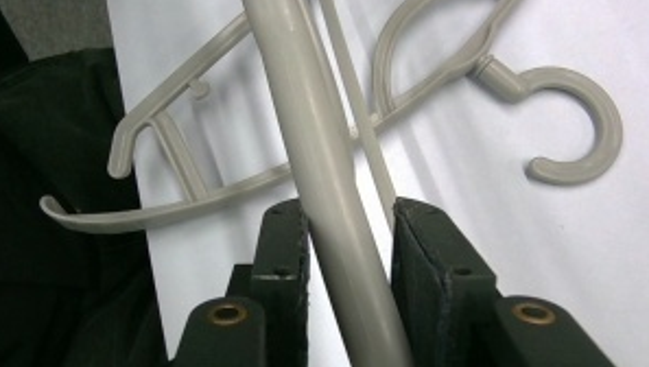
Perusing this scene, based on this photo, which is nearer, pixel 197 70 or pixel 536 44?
pixel 197 70

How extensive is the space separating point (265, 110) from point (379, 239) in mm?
91

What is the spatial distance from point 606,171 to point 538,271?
0.064 meters

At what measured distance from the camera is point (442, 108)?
253 millimetres

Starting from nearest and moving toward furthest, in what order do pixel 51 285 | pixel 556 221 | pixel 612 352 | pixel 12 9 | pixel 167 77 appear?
pixel 612 352, pixel 556 221, pixel 167 77, pixel 51 285, pixel 12 9

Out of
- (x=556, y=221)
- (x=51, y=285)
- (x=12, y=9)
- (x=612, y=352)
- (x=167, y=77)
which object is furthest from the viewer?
(x=12, y=9)

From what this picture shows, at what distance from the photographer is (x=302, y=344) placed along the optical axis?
0.079 m

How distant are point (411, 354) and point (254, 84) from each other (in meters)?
0.198

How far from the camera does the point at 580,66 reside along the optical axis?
26.2 cm

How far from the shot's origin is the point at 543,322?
69mm

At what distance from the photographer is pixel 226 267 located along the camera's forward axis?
0.730 feet

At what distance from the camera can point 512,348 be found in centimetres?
6.4

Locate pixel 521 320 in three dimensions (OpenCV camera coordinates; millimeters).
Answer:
(29, 20, 70)

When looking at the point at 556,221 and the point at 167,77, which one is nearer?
the point at 556,221

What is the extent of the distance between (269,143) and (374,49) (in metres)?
0.079

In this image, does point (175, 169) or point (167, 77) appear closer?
point (175, 169)

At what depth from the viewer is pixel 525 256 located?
0.738 feet

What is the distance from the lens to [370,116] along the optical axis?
0.808ft

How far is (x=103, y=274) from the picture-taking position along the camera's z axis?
32.9 centimetres

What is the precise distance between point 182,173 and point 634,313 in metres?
0.218

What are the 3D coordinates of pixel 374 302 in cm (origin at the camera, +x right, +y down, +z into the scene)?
(1.0, 2.3, 9.3)

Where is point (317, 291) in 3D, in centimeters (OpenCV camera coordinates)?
(-0.3, 5.0, 21.9)
